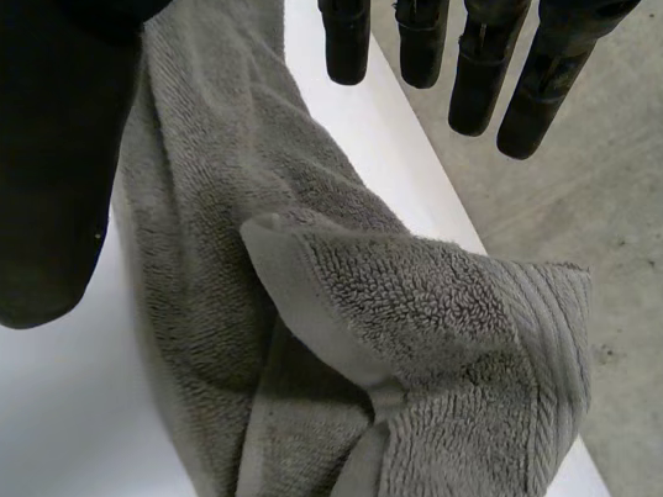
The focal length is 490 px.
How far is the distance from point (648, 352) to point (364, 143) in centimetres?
41.1

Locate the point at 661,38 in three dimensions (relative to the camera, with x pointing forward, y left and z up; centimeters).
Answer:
(60.3, -40.5, 25.8)

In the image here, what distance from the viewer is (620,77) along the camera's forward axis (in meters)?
0.62

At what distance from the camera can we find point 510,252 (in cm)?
68.0

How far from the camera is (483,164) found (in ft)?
2.36

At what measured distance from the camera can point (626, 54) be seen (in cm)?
62.3

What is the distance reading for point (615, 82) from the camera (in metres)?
0.63

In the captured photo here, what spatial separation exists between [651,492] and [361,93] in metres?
0.58

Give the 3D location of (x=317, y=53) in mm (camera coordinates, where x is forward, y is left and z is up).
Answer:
(557, 15, 222)

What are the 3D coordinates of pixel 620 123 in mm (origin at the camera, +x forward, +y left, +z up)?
(618, -365, 158)

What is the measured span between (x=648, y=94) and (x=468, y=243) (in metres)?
0.28

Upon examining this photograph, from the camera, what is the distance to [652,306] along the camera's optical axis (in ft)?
1.87

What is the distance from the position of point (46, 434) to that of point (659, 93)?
27.77 inches

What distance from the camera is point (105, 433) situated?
210 millimetres

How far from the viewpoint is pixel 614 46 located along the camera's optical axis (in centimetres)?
63.4

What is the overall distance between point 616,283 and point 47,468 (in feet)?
2.02

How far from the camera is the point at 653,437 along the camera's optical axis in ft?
1.81

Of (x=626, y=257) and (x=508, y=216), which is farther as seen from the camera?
(x=508, y=216)

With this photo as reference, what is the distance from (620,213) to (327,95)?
39.1cm
